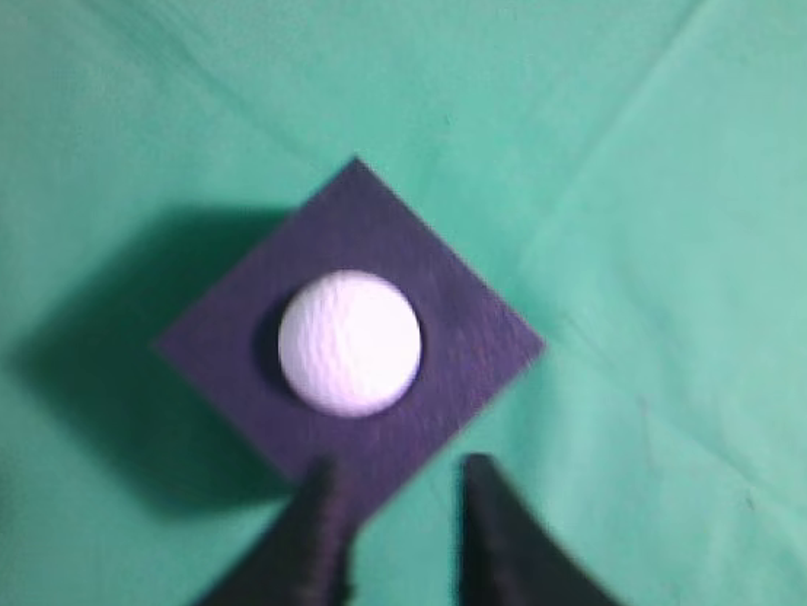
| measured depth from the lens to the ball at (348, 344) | 19.0cm |
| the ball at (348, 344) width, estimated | 3.9cm |
